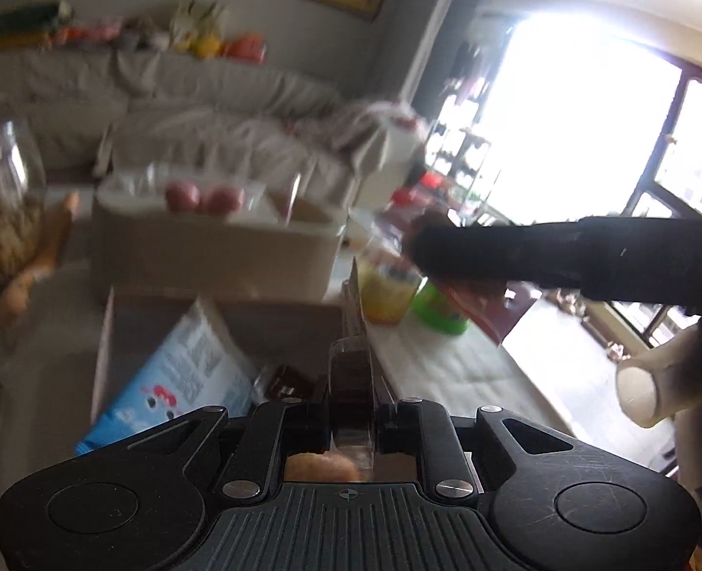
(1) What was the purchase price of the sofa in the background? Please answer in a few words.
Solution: The photo cannot show that.
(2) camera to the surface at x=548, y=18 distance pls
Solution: The camera is 2.25 meters from the surface at x=548, y=18.
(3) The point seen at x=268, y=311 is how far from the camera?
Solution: Looks like 0.27 meters.
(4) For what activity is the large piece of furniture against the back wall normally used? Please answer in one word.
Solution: Sitting
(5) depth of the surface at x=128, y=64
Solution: Roughly 1.27 meters from the viewpoint.
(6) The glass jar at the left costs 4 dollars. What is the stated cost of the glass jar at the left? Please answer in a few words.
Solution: 4 dollars
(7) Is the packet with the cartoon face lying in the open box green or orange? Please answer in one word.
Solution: Blue
